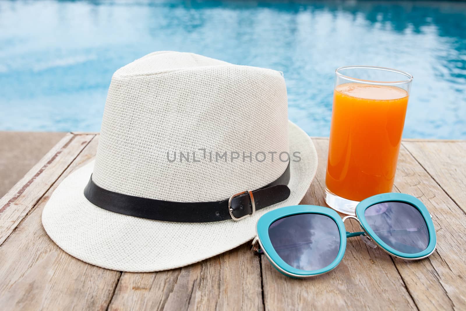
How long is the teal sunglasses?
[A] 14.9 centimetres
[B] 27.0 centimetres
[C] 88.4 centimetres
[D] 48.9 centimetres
A
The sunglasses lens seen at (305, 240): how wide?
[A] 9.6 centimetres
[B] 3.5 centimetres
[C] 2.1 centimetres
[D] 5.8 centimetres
D
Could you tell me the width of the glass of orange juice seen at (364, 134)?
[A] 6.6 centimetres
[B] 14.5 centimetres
A
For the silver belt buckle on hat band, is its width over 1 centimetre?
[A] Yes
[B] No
A
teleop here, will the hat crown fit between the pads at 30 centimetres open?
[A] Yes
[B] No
A
